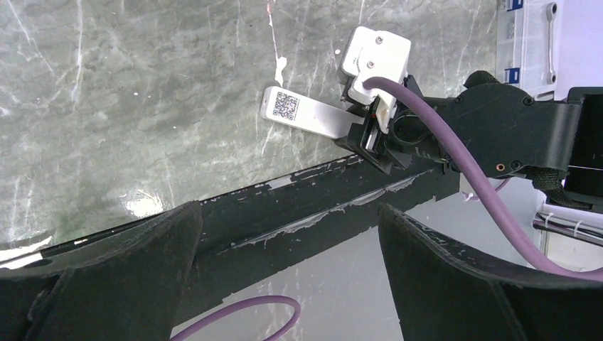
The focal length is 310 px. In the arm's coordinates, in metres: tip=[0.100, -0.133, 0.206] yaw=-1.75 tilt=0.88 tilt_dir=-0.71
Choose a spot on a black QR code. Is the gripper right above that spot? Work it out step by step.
Black QR code: pixel (287, 102)
Spot straight below the gripper: (194, 161)
Error right in the picture: about 0.096 m
Error up in the picture: about 0.062 m
Picture right, in the arm's axes = (cos(yaw), sin(yaw)) = (cos(-1.75), sin(-1.75)) = (-0.178, -0.984)
Picture up, in the arm's axes = (-sin(yaw), cos(yaw)) = (0.984, -0.178)
Move = error right * picture right + error up * picture up = 0.096 * (-0.178, -0.984) + 0.062 * (0.984, -0.178) = (0.044, -0.106) m
Goal = tip + move = (0.100, -0.133) + (0.044, -0.106) = (0.144, -0.239) m
Distance to move = sqrt(0.044^2 + (-0.106)^2) = 0.115 m
Lined up (within 0.02 m)? 0.115 >= 0.02, so no
